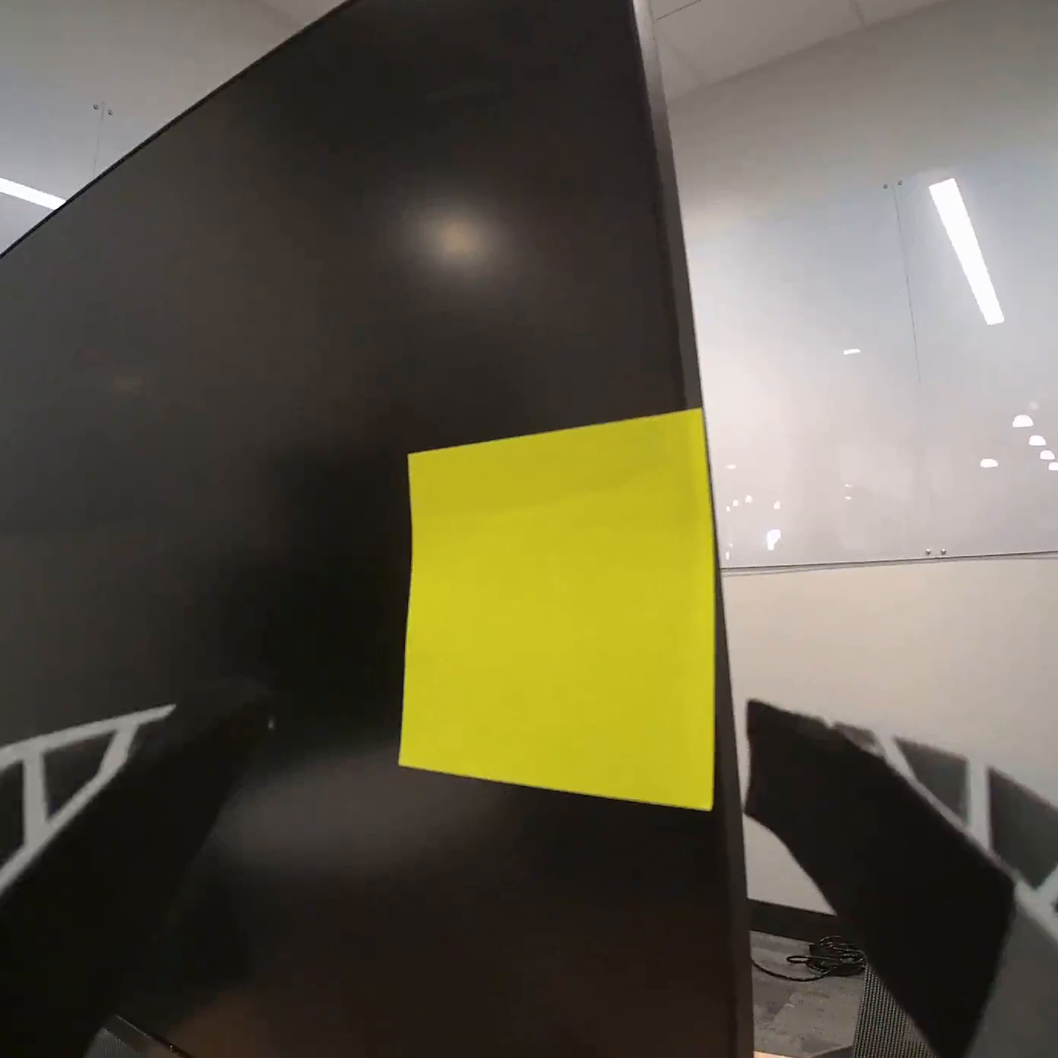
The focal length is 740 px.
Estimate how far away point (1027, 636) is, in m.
1.958
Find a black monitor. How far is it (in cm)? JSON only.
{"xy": [221, 505], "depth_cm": 22.5}
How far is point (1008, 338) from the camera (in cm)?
205.4
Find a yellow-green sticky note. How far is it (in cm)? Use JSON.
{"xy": [562, 611], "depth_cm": 15.7}
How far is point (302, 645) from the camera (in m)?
0.205
